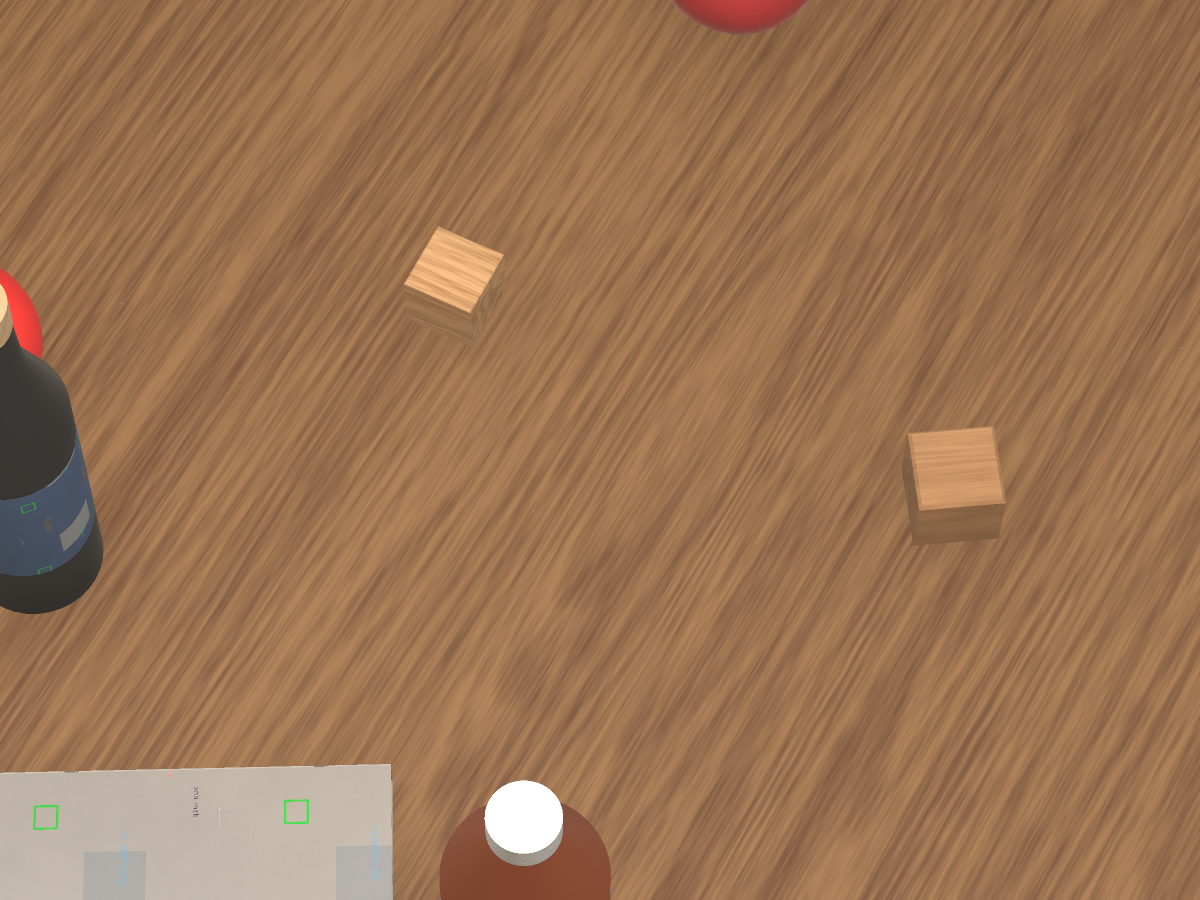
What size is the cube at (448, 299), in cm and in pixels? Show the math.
True size ≈ 4.5 cm
Opposite edges: (435, 330), (473, 242)
Size in pixels = √((473 − 435)² + (330 − 242)²) = 96 px
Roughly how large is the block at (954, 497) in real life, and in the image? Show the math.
True size ≈ 5.2 cm
Opposite edges: (949, 429), (958, 541)
Size in pixels = √((958 − 949)² + (541 − 429)²) = 112 px
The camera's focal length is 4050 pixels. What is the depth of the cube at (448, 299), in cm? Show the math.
Depth = focal length × true size / size in pixels = 4050 × 4.5 / 96 = 189.8 cm
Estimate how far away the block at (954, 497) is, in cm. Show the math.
Depth = focal length × true size / size in pixels = 4050 × 5.2 / 112 = 188.0 cm
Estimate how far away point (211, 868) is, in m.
1.740
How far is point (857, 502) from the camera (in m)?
1.840
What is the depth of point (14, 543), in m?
1.746
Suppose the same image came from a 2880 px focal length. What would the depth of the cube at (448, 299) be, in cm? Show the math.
Depth = focal length × true size / size in pixels = 2880 × 4.5 / 96 = 135.0 cm
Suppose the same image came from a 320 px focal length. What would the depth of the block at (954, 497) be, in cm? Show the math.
Depth = focal length × true size / size in pixels = 320 × 5.2 / 112 = 14.9 cm
